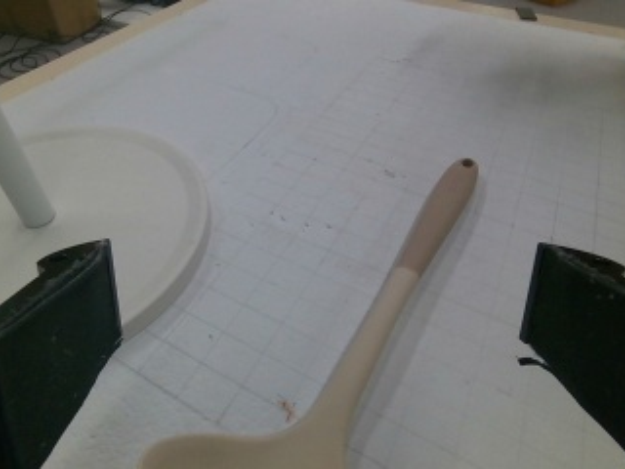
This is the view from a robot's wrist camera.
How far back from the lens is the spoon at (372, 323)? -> Around 22.3cm
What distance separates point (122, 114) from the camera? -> Around 36.4cm
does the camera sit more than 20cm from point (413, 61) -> Yes
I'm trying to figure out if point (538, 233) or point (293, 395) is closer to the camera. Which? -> Point (293, 395)
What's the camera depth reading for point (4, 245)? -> Around 22.8cm
